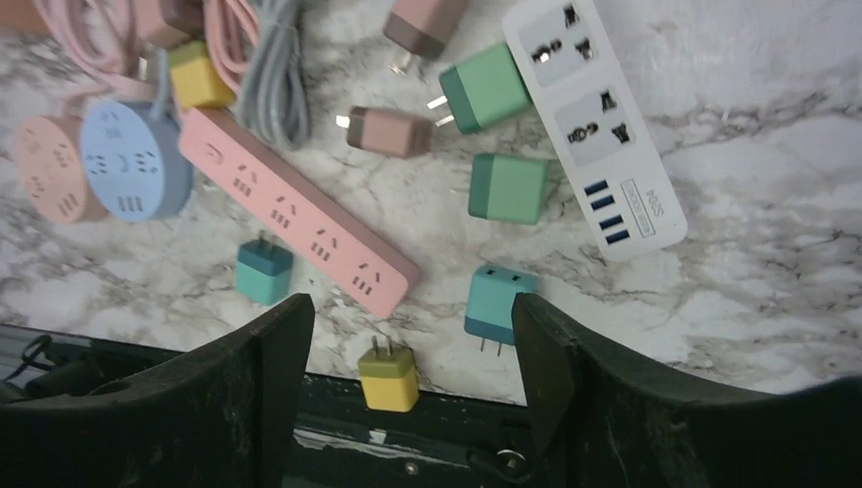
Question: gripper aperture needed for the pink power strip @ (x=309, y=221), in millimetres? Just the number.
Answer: 47

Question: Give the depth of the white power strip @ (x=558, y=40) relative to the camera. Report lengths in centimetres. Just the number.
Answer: 23.8

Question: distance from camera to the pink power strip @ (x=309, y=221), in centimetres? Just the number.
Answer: 33.3

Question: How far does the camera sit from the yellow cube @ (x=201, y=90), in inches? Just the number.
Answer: 13.4

